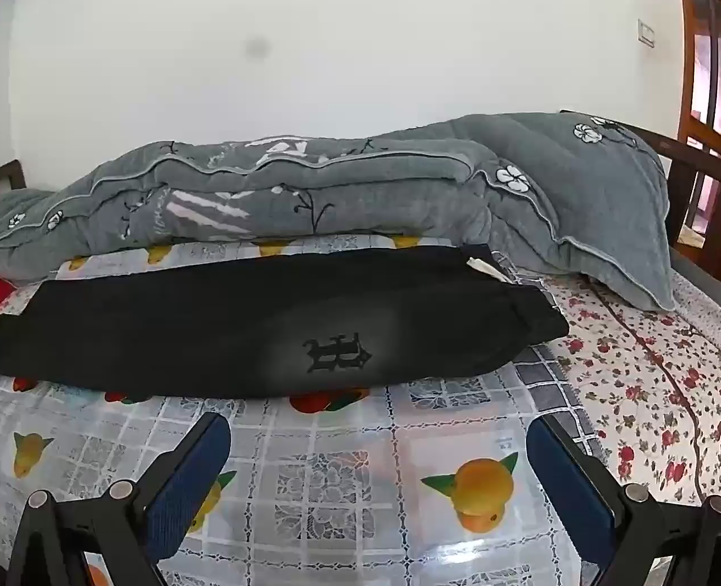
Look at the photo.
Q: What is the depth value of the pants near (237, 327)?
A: Approx. 40.0 centimeters
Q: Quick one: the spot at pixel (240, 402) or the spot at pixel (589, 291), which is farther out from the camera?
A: The spot at pixel (589, 291)
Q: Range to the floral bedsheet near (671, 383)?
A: Approx. 29.6 centimeters
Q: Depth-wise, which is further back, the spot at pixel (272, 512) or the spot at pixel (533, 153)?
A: The spot at pixel (533, 153)
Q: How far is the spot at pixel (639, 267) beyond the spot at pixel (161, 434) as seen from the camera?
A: Approx. 14.2 centimeters
